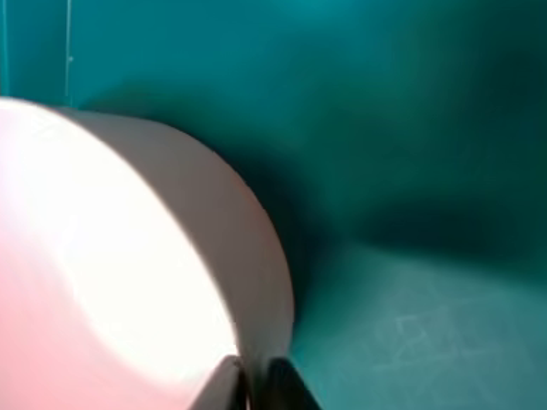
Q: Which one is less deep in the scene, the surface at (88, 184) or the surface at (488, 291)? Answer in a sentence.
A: The surface at (488, 291) is nearer.
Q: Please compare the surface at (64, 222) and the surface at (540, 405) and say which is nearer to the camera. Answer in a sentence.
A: The surface at (540, 405) is nearer.
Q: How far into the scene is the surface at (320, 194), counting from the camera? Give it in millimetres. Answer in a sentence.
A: That's 122 mm.
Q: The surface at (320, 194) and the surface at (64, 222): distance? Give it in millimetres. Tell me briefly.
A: Straight line: 83 mm.
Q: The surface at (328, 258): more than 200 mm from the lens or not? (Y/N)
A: N
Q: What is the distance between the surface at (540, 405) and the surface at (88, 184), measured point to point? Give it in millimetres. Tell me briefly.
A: Close to 134 mm.
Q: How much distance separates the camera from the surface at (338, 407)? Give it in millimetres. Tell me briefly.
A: 140 mm, roughly.
